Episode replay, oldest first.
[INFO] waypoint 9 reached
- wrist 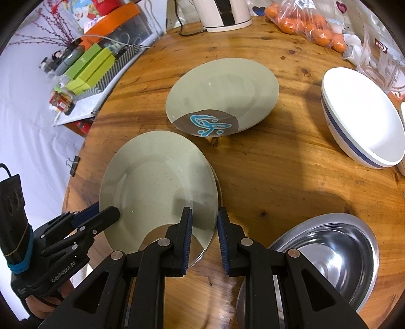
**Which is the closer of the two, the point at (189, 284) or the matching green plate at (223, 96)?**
the point at (189, 284)

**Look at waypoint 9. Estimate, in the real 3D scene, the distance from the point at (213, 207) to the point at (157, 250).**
60 millimetres

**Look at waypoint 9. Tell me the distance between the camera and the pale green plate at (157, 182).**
157 millimetres

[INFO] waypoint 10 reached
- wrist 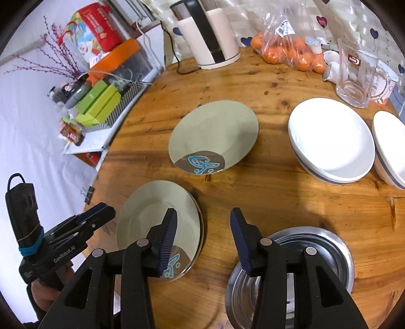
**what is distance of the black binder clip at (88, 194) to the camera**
345 millimetres

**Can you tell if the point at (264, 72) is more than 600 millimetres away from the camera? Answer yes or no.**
no

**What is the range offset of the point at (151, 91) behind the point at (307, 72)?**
219 millimetres

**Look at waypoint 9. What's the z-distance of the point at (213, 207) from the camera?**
120 millimetres

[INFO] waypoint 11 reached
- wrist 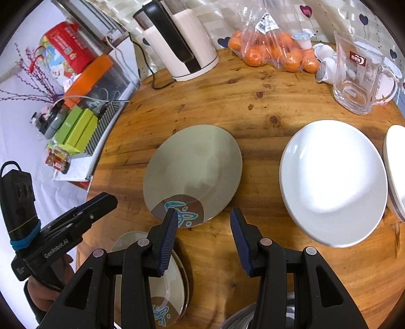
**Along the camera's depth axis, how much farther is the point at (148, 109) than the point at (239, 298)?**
242 millimetres

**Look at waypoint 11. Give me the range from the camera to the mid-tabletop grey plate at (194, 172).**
211 millimetres

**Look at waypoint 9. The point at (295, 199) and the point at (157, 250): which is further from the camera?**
the point at (295, 199)

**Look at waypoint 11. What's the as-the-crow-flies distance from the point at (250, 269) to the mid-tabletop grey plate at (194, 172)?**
159 millimetres

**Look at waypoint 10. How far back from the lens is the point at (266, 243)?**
71 millimetres

